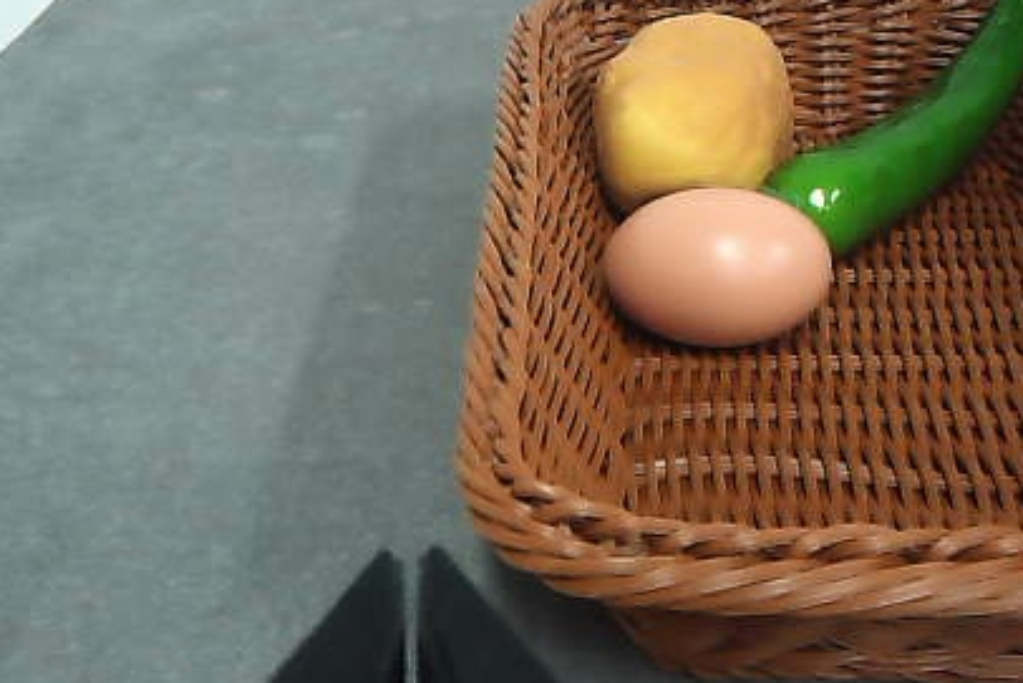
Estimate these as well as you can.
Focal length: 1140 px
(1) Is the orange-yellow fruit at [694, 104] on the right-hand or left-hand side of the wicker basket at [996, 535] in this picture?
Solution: left
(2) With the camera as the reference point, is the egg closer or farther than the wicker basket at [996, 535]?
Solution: farther
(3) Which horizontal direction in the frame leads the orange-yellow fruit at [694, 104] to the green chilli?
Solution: right
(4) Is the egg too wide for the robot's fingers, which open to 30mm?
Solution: Yes.
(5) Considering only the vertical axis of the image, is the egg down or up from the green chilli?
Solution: down
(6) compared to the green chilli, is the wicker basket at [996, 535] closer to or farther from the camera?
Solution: closer
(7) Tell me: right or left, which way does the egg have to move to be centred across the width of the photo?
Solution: left
